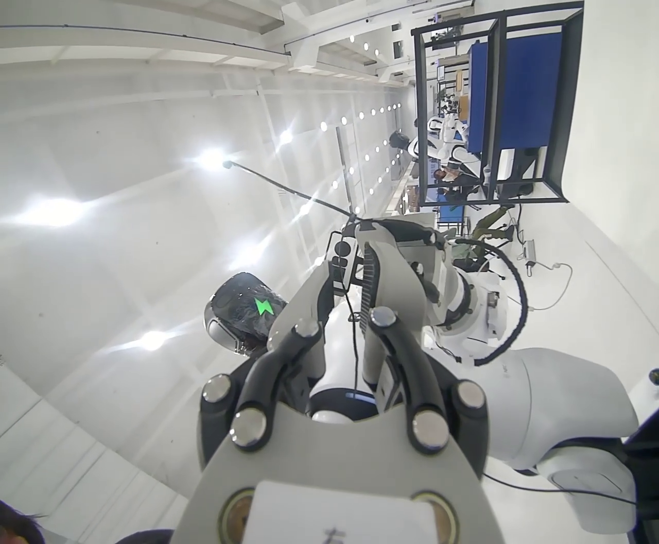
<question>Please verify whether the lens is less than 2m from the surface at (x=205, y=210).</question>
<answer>nope</answer>
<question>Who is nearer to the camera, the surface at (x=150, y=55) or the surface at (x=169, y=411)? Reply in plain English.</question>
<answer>Measured from the camera, the closer of the surface at (x=150, y=55) and the surface at (x=169, y=411) is the surface at (x=150, y=55).</answer>
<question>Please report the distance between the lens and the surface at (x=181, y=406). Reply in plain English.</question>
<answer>The scene depth at the surface at (x=181, y=406) is 4.74m.</answer>
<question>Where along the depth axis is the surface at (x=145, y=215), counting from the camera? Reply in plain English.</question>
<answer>From where the picture was taken, the surface at (x=145, y=215) is about 4.00m away.</answer>
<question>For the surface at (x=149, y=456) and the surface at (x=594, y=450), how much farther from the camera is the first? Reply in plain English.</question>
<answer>Subtracting the depth of the surface at (x=594, y=450) from that of the surface at (x=149, y=456) gives 3.87m.</answer>
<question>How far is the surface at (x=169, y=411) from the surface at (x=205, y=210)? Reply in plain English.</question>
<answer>The vector from the surface at (x=169, y=411) to the surface at (x=205, y=210) has a length of 4.08m.</answer>
